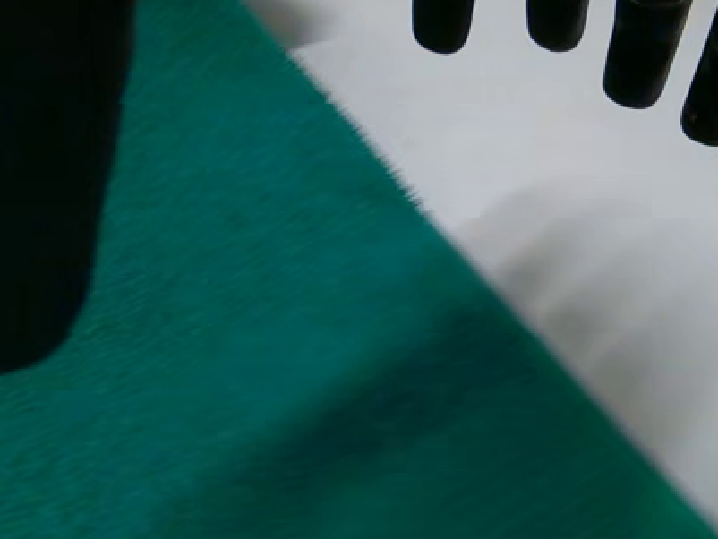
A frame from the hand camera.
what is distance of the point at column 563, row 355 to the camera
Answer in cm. 22.7cm.
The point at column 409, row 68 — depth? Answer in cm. 33.8cm.
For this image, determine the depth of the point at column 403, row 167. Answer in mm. 285mm.
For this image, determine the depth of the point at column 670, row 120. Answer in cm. 33.8cm.
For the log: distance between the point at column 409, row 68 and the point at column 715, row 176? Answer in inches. 5.9in.
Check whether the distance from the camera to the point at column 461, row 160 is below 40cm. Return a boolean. True
